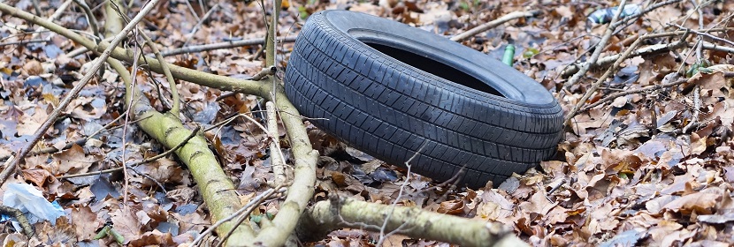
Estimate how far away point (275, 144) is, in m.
3.230
